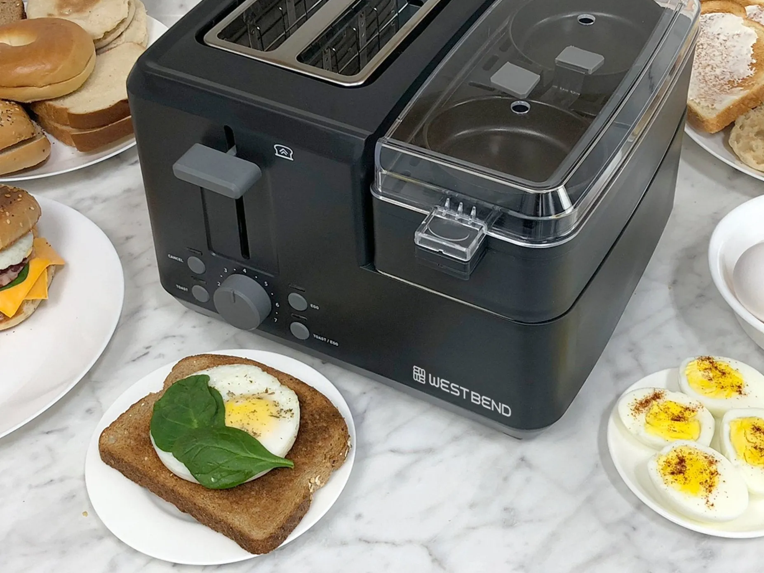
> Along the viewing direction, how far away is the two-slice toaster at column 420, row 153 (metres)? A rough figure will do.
0.85
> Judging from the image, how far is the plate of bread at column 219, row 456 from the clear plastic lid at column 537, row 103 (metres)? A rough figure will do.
0.27
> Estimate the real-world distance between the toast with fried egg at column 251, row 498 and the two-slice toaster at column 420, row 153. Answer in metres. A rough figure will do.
0.23
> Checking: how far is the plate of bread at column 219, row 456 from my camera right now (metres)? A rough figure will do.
0.87
